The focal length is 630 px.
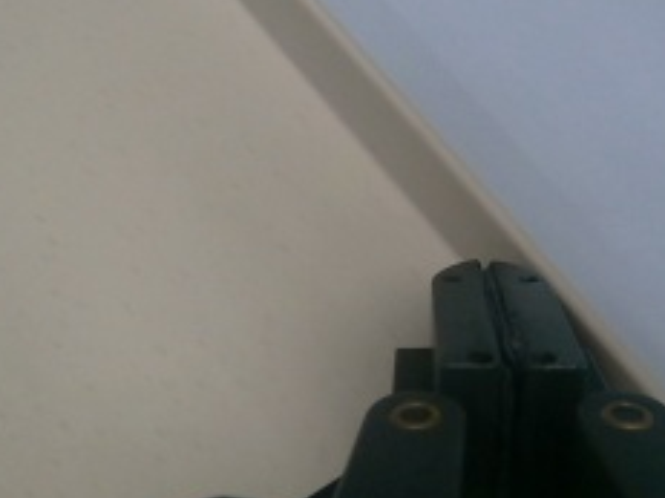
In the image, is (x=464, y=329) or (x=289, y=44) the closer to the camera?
(x=464, y=329)

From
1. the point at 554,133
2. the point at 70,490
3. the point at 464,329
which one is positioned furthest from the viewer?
the point at 554,133

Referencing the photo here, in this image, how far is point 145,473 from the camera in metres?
0.106

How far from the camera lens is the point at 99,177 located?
0.125 m

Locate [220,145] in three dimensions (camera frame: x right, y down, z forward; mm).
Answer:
(-21, -20, 126)

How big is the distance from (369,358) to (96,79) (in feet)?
0.254

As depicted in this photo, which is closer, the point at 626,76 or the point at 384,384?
the point at 384,384

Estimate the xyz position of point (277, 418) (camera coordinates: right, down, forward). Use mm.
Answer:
(-9, 29, 108)

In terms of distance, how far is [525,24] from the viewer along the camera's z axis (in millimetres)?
137

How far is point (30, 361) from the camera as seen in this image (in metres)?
0.114

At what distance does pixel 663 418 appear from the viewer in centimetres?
6.5

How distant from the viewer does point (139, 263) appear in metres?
0.119

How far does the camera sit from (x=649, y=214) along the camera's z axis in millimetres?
120

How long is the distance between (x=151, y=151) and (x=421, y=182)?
0.171 feet

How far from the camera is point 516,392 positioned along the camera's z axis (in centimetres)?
7.4

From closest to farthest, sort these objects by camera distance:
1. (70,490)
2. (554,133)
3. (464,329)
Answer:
(464,329) → (70,490) → (554,133)

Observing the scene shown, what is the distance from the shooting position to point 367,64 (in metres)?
0.118

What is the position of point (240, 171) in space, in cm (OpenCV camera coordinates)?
(-1.7, -1.5, 12.4)

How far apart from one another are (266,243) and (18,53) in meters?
0.064

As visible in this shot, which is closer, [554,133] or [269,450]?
[269,450]

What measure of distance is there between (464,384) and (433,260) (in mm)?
45

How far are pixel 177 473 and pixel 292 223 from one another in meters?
0.048

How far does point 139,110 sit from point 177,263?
0.033 m
